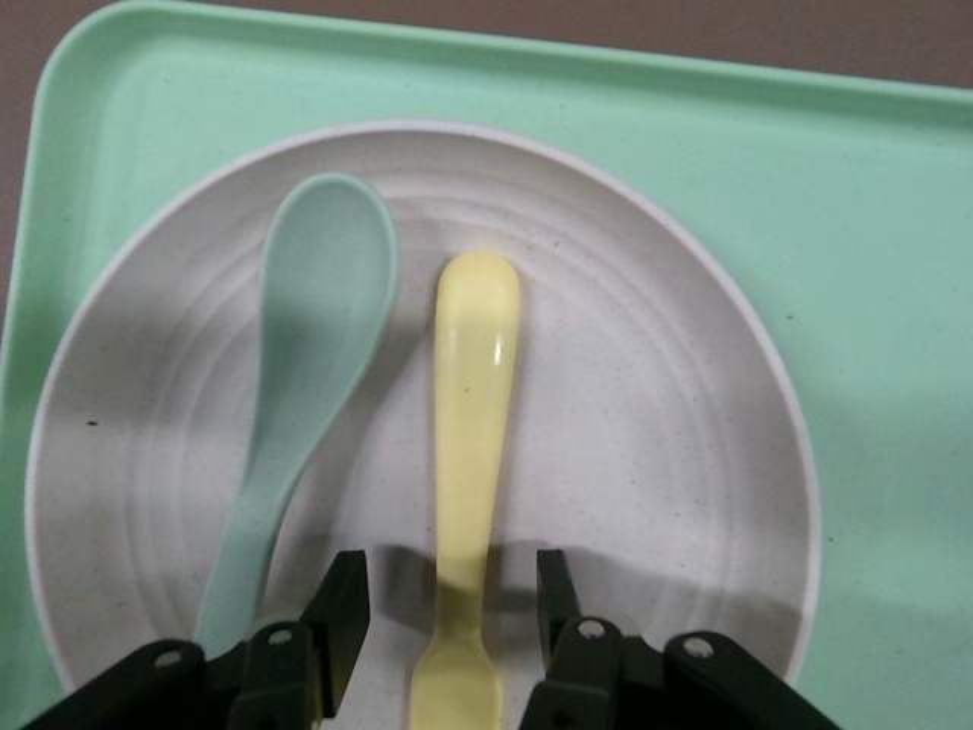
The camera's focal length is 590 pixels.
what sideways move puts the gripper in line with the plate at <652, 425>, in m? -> Right: 0.055 metres.
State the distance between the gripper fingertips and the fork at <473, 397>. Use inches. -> About 2.1 inches.
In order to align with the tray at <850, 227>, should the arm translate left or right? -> Right.
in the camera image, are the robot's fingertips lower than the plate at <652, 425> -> Yes.
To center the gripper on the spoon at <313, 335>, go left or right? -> Left.
